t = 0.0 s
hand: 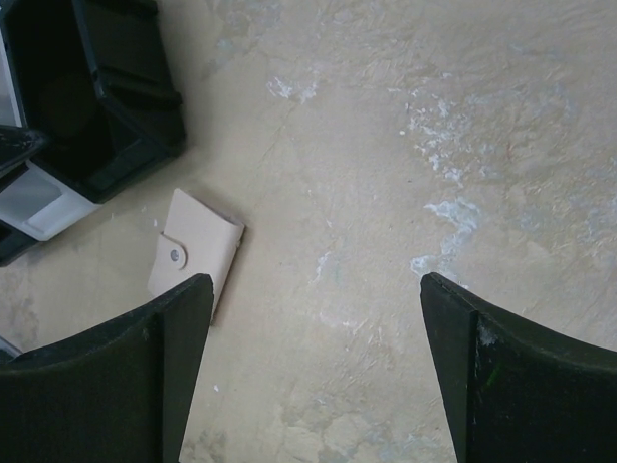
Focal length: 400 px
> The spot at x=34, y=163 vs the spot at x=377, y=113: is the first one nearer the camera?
no
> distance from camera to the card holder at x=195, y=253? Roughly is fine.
33 cm
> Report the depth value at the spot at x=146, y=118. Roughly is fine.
31 cm
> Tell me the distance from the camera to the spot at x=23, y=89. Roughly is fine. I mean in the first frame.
34 cm
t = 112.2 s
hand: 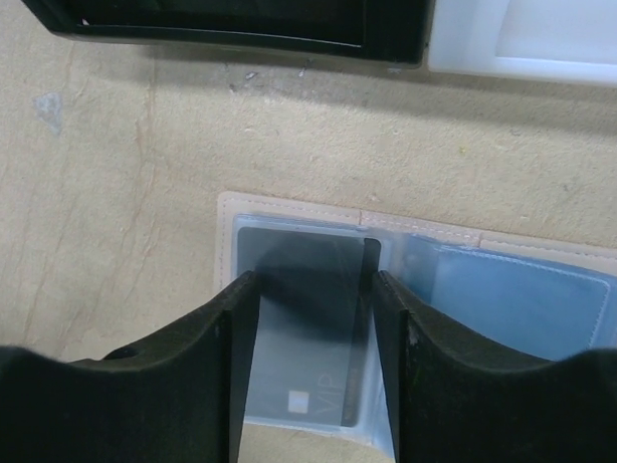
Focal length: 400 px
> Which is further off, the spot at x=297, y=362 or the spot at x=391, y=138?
the spot at x=297, y=362
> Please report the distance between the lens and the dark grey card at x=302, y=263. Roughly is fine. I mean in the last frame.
15 cm
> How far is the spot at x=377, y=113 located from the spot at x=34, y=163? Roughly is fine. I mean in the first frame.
29 cm
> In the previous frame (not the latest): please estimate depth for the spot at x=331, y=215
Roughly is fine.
28 cm
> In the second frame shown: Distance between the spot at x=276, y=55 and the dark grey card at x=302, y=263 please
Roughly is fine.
8 cm
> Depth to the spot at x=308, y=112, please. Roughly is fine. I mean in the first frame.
28 cm
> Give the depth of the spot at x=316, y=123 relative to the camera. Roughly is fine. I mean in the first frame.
28 cm
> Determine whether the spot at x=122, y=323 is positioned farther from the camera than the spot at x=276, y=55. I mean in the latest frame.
yes
